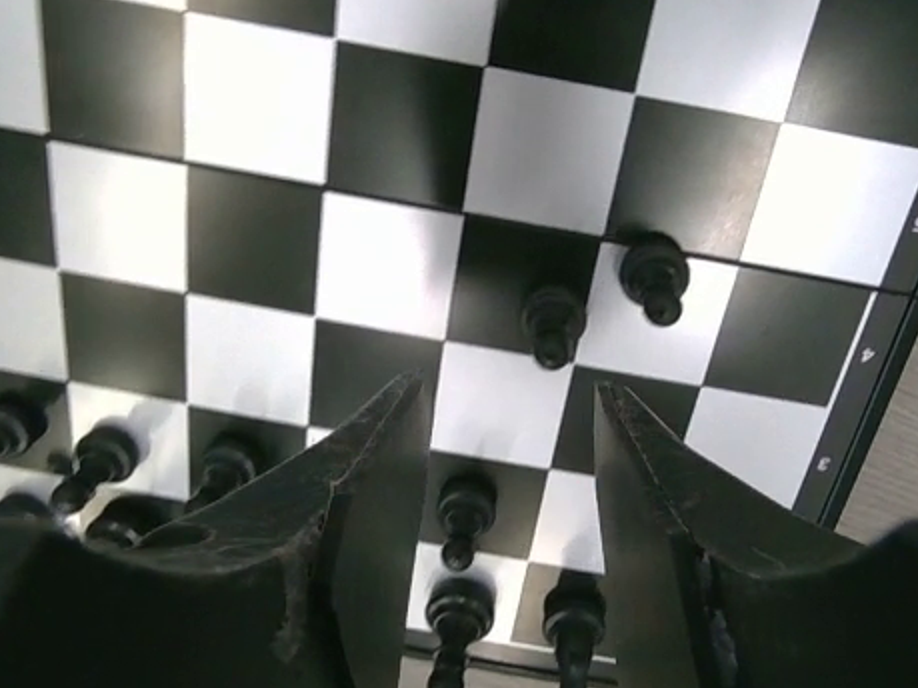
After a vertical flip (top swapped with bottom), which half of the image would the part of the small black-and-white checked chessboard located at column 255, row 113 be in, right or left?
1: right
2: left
2

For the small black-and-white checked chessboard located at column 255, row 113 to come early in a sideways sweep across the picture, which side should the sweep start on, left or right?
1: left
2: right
1

